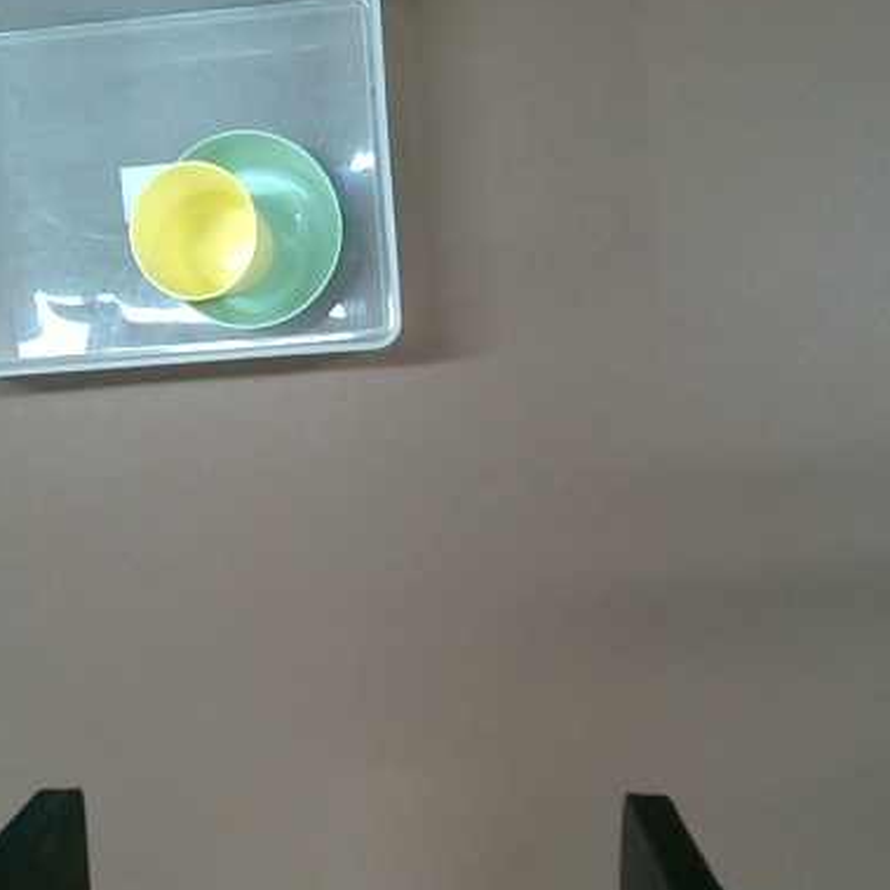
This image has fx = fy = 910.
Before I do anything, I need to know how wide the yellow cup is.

Just about 8cm.

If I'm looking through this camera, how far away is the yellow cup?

Estimated at 55cm.

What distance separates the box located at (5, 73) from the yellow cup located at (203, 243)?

Just about 20cm.

